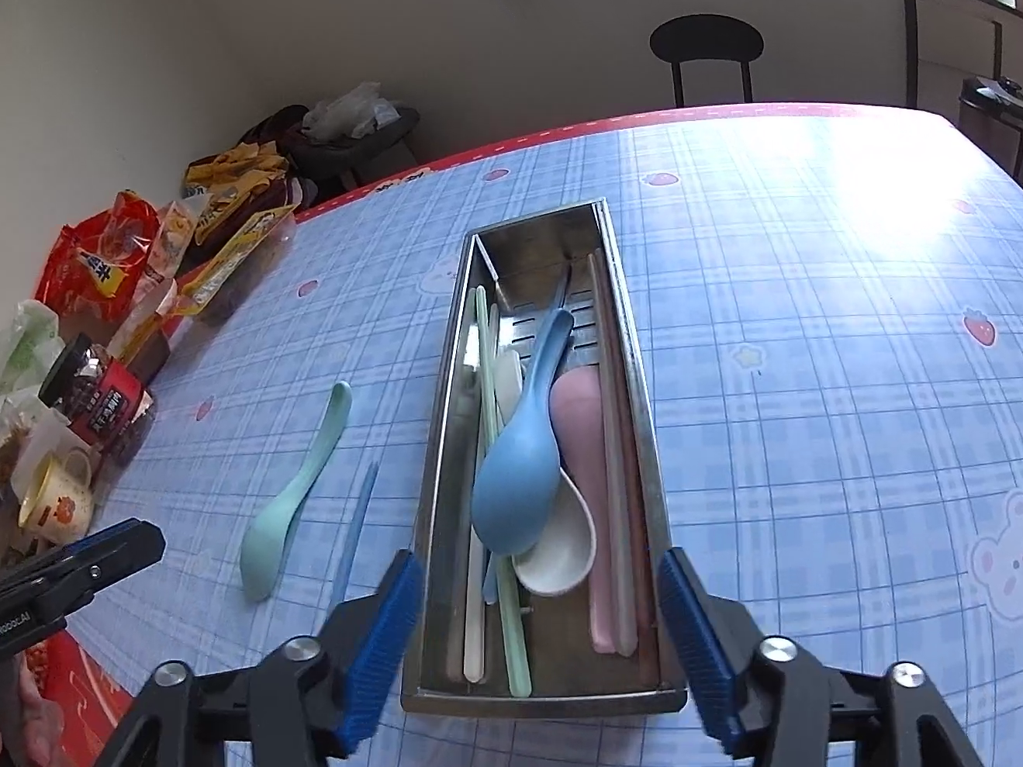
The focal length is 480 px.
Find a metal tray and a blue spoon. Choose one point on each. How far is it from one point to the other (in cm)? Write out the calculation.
Metal tray: pixel (520, 265), depth ≈ 31.8 cm
Blue spoon: pixel (516, 485), depth ≈ 18.2 cm
Offset across the image ≈ 13.7 cm
Depth offset = 31.8 - 18.2 = 13.6 cm
Straight-line distance = √(offset across the image² + depth offset²) = √(13.7² + 13.6²) = 19.3 cm
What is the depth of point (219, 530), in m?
0.279
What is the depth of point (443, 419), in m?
0.211
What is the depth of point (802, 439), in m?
0.195
